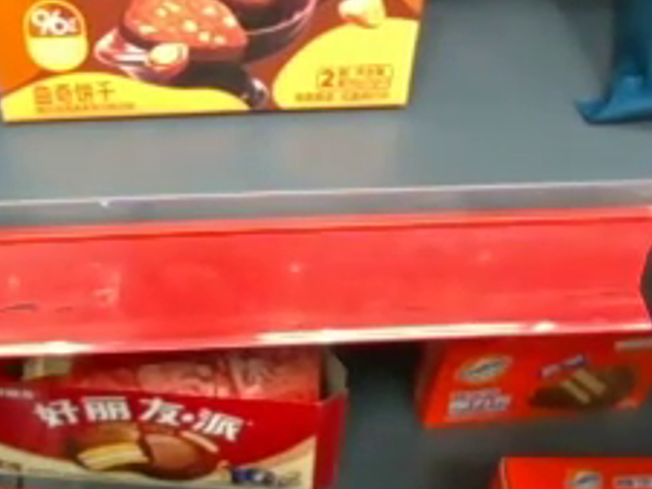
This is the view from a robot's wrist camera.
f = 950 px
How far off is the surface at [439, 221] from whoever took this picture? 30.0 cm or so.
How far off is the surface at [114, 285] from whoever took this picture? 29.4 cm or so.
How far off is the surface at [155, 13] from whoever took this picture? 28.7 cm or so.
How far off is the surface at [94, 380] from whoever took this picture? 61.1 cm or so.
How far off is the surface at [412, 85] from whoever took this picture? 33.6 cm or so.
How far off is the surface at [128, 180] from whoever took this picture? 29.6 cm or so.
